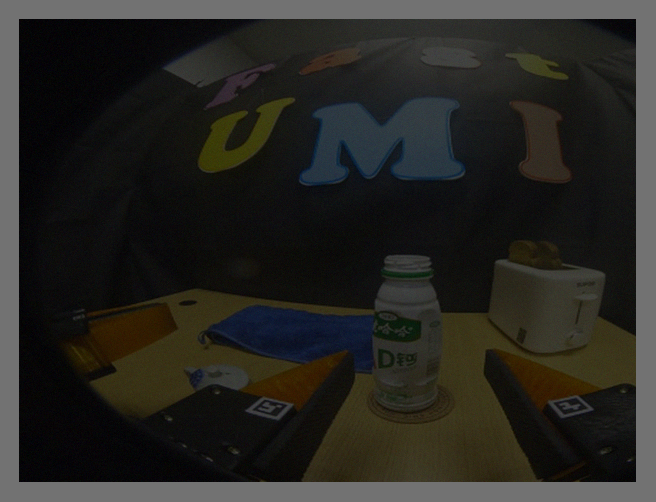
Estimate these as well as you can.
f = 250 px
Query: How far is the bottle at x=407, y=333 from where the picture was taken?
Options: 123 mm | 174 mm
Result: 174 mm
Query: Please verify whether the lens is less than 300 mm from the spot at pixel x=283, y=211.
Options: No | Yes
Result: No
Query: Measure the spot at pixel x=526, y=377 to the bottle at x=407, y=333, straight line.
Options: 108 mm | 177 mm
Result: 108 mm
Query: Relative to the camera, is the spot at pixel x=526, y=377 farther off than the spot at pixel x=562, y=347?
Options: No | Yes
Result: No
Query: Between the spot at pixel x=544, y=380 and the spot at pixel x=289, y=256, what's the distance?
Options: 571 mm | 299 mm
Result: 571 mm
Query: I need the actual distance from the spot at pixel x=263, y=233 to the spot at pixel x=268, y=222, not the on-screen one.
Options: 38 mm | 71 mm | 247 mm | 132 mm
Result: 38 mm
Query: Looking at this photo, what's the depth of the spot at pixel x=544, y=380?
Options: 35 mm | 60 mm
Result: 60 mm
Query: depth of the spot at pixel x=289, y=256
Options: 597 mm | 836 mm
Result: 597 mm
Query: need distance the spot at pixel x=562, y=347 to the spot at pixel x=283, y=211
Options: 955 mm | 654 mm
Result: 654 mm
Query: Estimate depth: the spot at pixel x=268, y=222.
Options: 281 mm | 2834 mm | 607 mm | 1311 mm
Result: 607 mm
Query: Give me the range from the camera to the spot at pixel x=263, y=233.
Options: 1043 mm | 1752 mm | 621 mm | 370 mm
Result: 621 mm
